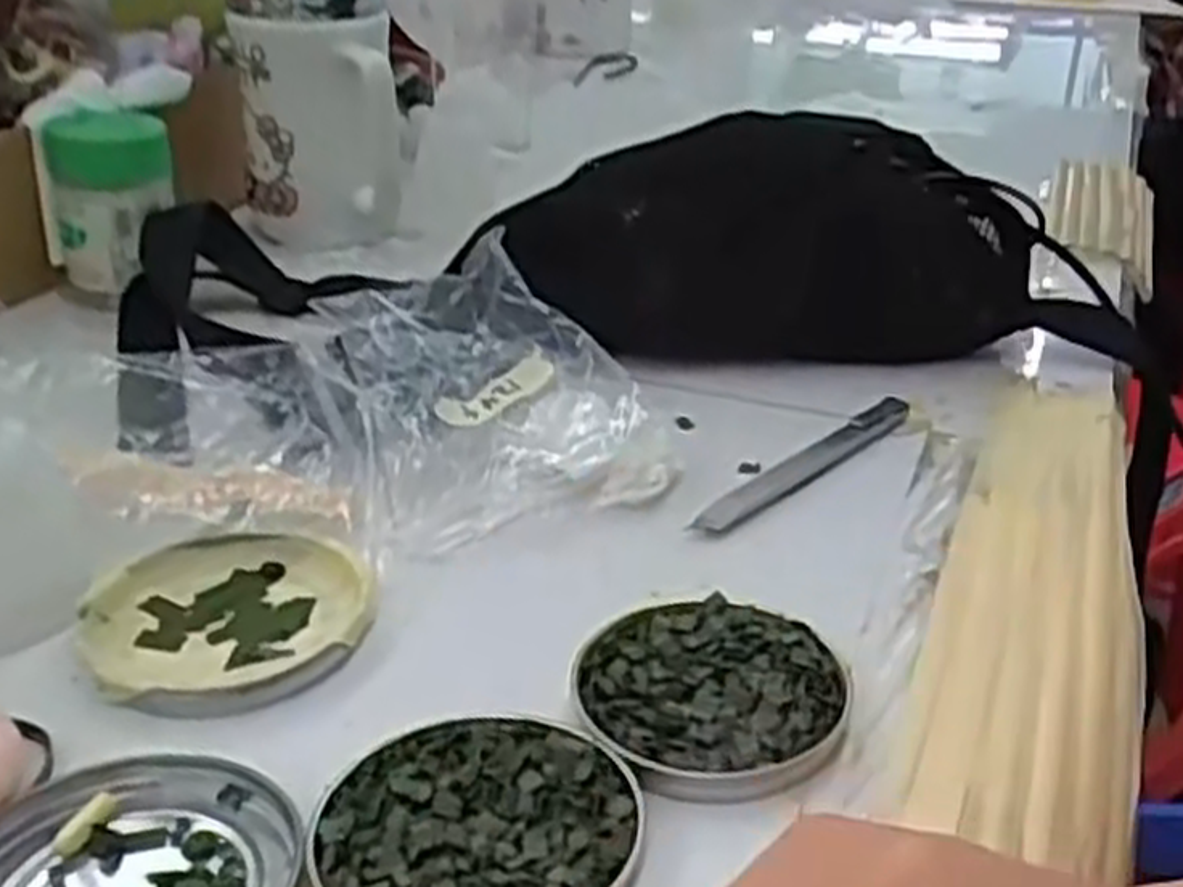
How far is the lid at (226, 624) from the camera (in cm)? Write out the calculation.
Opposite edges: (77, 649), (374, 600)
Actual size ≈ 9.1 cm
Size in the image = √((374 − 77)² + (649 − 600)²) = 301 px
Focal length ≈ 1290 px
Depth = focal length × actual size / size in the image = 1290 × 9.1 / 301 = 39.0 cm
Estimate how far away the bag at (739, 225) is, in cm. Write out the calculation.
Opposite edges: (451, 261), (1029, 272)
Actual size ≈ 27.2 cm
Size in the image = √((1029 − 451)² + (272 − 261)²) = 578 px
Depth = focal length × actual size / size in the image = 1290 × 27.2 / 578 = 60.7 cm
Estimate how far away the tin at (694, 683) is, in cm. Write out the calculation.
Opposite edges: (570, 695), (853, 695)
Actual size ≈ 8.1 cm
Size in the image = 853 − 570 = 283 px
Depth = focal length × actual size / size in the image = 1290 × 8.1 / 283 = 36.9 cm
